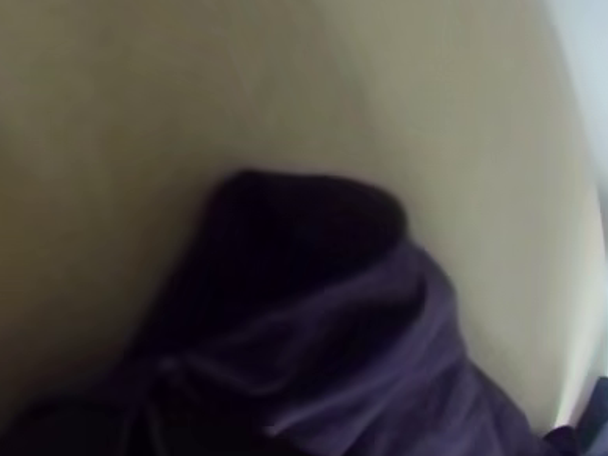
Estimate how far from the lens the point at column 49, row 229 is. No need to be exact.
9 cm
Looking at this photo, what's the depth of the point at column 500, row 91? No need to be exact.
22 cm
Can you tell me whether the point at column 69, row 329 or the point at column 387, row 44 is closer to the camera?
the point at column 69, row 329
